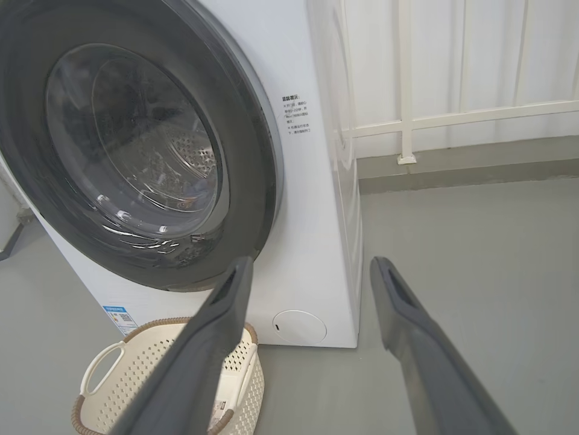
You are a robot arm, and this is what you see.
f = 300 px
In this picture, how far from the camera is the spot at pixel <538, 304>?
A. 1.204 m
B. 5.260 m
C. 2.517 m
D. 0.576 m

D.

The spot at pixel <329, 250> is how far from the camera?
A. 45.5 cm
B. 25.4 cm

A.

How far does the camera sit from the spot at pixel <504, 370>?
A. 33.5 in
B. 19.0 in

B.

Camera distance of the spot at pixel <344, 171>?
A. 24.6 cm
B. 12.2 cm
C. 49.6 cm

C.

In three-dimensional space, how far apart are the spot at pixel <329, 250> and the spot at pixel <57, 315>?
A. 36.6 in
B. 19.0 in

A.

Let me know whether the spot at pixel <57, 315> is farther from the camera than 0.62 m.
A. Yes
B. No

A.

